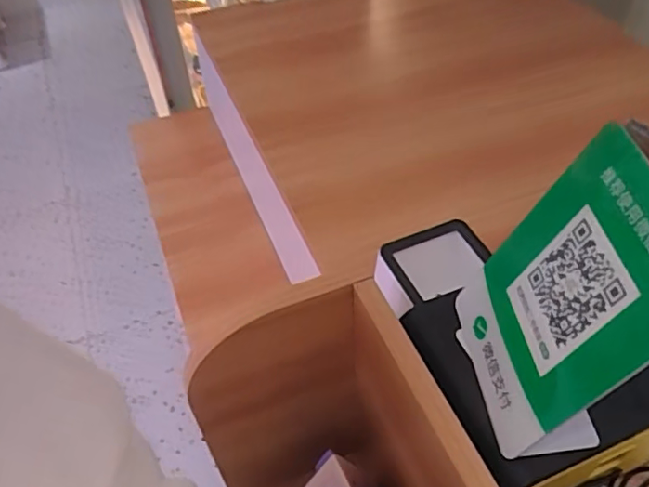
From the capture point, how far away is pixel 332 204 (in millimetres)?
644

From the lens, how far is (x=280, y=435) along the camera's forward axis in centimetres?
51.3

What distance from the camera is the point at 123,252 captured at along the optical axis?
6.060 ft

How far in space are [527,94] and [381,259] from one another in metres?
0.43

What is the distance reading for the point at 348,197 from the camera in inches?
25.36

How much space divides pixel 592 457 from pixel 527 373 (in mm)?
73

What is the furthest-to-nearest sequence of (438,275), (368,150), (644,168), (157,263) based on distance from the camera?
(157,263) > (368,150) > (438,275) > (644,168)

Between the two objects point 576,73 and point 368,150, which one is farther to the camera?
point 576,73

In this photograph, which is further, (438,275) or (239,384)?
(438,275)

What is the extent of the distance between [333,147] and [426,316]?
0.40 metres

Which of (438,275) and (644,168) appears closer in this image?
(644,168)

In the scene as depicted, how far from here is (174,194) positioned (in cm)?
91.3

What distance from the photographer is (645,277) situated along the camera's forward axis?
0.26m

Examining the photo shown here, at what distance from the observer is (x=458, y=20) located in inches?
35.95

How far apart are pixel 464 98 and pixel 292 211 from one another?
309mm

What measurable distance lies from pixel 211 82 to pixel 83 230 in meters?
1.24

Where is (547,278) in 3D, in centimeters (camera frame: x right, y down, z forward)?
(12.5, 2.0, 31.8)

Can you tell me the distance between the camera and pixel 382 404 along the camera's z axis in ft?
1.53

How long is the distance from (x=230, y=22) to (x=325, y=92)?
264 millimetres

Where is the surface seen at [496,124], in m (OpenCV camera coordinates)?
(0.223, -0.155, 0.738)

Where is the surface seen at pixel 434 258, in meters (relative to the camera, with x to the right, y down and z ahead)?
(0.096, 0.013, 0.500)

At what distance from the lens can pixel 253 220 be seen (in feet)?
2.81

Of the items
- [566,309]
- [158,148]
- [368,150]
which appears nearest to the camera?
[566,309]
